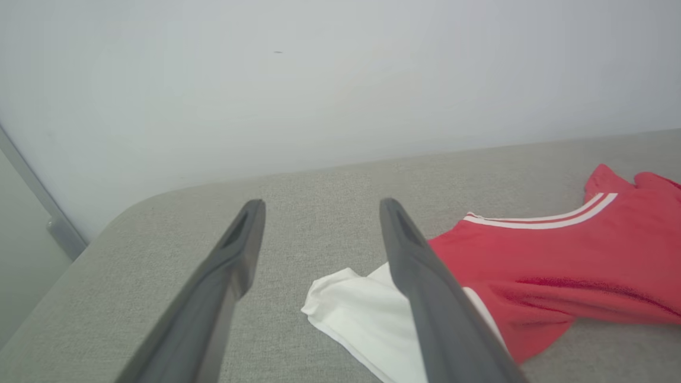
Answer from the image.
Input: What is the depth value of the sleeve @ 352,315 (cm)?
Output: 24.1 cm.
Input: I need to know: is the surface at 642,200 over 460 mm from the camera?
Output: No.
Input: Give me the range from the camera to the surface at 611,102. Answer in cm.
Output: 60.4 cm.
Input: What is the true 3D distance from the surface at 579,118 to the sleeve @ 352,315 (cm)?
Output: 68.3 cm.
